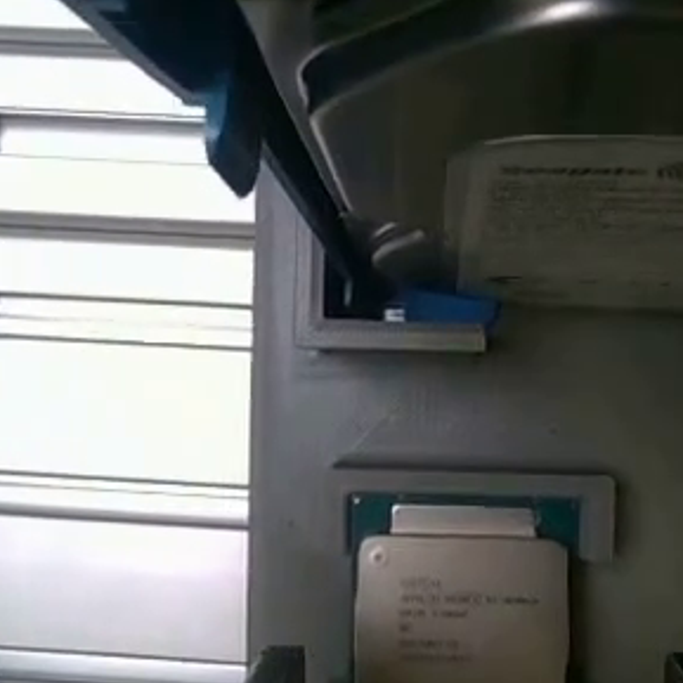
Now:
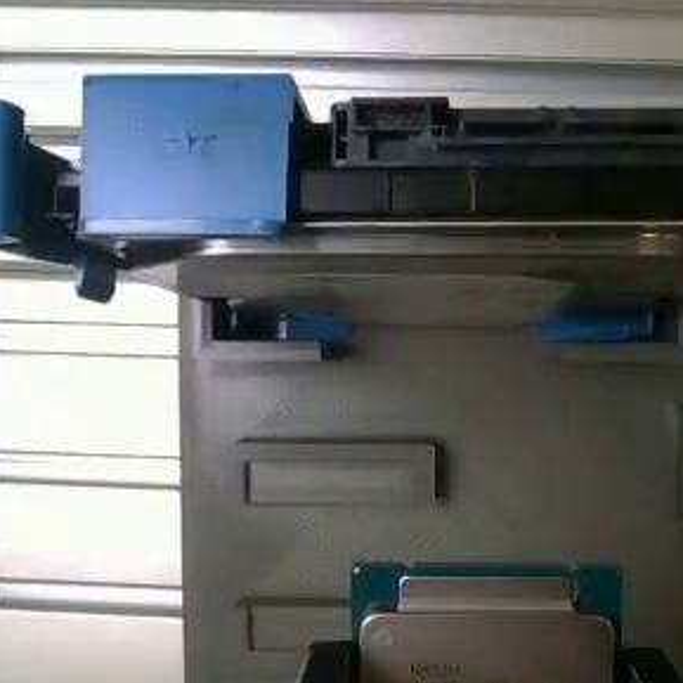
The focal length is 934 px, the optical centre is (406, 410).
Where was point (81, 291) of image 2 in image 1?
[219, 146]
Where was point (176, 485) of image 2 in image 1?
[241, 523]
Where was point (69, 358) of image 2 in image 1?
[99, 346]
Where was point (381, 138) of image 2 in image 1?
out of view
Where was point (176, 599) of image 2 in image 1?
[235, 679]
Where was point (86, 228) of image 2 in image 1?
out of view
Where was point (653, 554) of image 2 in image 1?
out of view
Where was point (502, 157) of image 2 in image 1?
out of view
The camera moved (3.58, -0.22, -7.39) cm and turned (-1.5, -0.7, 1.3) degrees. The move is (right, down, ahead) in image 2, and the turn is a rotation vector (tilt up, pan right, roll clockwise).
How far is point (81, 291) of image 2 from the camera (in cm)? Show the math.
Same point in image 1: (219, 146)
Lens distortion: small
Corrected for the turn = (219, 146) rotated by (1.5, 0.7, -1.3) degrees = (223, 124)
Disparity in y = 124 - 291 = -167 px
Pixels from centre = 124 - 410 = -286 px
Depth = (focal length · move down - pixels from centre · move ahead) / disparity = (934 · (-0.22) - (-286) · (-7.39)) / (-167) = (-205.48 - 2113.54) / (-167) = -2319.02 / (-167) = 13.9 cm
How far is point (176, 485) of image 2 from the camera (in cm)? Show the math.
Same point in image 1: (241, 523)
Lens distortion: small
Corrected for the turn = (241, 523) rotated by (1.5, 0.7, -1.3) degrees = (256, 502)
Disparity in x = 256 - 176 = 80 px
Pixels from centre = 256 - 406 = -150 px
Depth = (focal length · move right - pixels from centre · move ahead) / disparity = (934 · 3.58 - (-150) · (-7.39)) / 80 = (3343.72 - 1108.5) / 80 = 2235.22 / 80 = 27.9 cm
